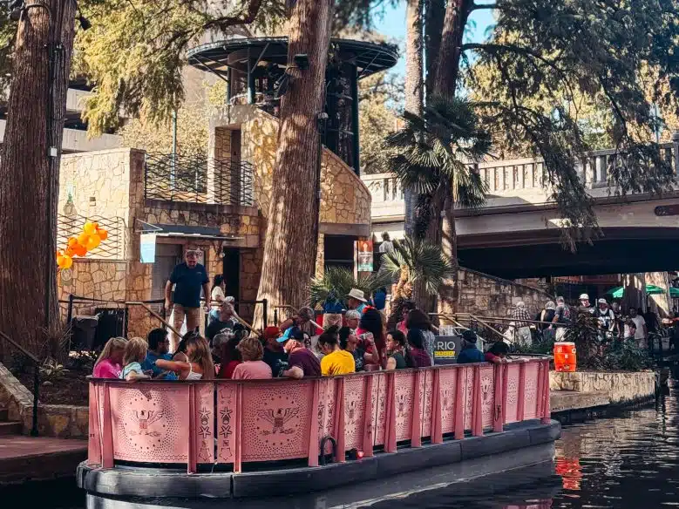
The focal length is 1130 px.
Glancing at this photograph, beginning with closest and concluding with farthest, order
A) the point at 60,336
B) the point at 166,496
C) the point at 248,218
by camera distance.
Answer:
the point at 166,496 < the point at 60,336 < the point at 248,218

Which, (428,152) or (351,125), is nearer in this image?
(428,152)

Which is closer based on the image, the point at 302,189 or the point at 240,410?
the point at 240,410

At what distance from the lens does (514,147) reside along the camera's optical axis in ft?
98.1

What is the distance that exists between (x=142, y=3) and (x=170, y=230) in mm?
5615

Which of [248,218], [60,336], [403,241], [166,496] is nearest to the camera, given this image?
[166,496]

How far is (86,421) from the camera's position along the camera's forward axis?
14.7m

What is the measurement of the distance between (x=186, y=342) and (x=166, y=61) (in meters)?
16.4

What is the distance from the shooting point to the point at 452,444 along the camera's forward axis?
13570mm

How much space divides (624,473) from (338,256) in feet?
57.0

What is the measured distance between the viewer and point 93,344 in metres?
18.6

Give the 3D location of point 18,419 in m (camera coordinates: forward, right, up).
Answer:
(15.23, -4.32, -2.23)

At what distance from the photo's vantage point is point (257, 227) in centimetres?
2842

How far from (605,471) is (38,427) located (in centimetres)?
765

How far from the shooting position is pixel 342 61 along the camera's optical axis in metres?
30.5

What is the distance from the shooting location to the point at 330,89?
3044 cm

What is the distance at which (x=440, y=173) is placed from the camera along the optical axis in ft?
78.7

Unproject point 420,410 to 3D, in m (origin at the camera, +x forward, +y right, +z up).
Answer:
(13.09, 0.94, -1.81)

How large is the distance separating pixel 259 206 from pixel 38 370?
12.9 m

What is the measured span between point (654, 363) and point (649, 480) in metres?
13.1

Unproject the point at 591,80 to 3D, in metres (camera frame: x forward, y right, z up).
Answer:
(26.88, 5.99, 4.13)

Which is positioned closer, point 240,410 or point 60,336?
point 240,410

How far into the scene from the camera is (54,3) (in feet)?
58.2
